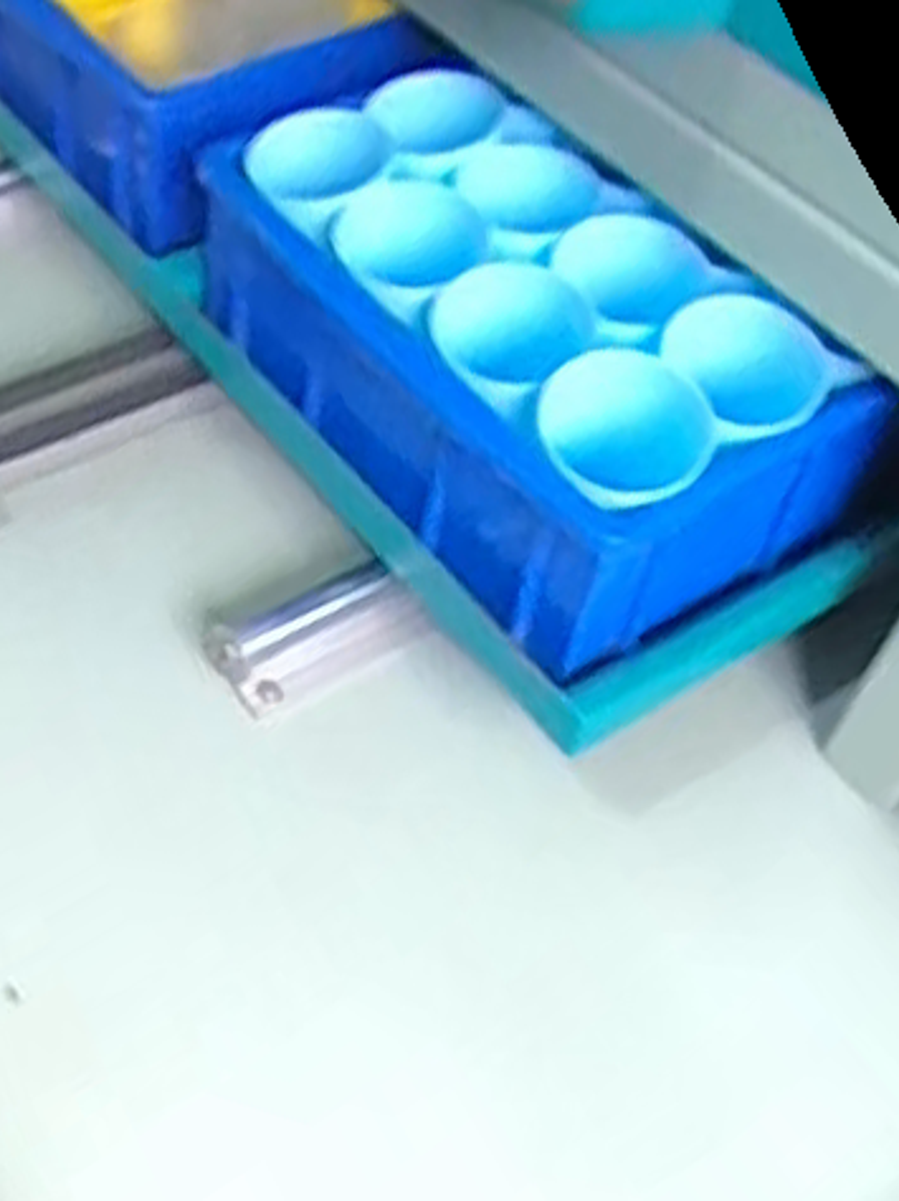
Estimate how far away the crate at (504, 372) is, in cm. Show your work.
Edges: (302, 107), (747, 579)
True span ≈ 27.8 cm
Apparent span = √((747 - 302)² + (579 - 107)²) = 649 px
Focal length ≈ 1510 px
Depth = focal length · true span / apparent span = 1510 · 27.8 / 649 = 64.7 cm
